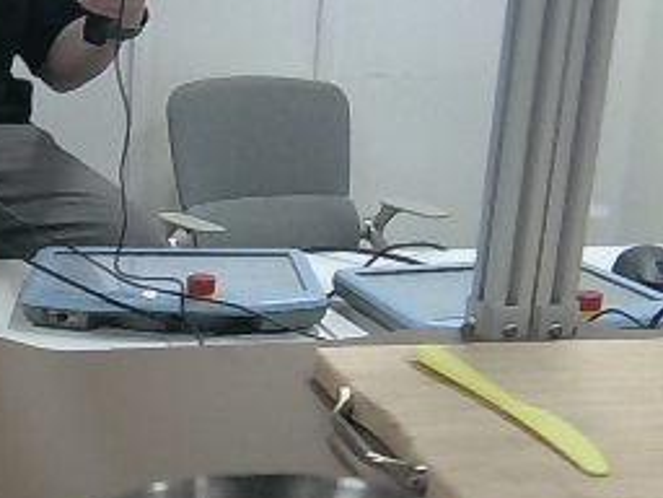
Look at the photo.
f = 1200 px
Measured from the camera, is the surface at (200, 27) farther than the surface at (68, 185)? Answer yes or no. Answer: Yes
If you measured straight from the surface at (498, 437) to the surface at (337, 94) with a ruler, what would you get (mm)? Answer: 2073 mm
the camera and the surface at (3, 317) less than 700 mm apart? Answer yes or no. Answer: No
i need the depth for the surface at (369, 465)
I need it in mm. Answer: 580 mm
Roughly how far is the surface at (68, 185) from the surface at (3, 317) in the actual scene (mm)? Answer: 420 mm
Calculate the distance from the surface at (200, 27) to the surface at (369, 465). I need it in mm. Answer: 2165 mm
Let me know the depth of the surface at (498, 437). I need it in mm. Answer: 588 mm
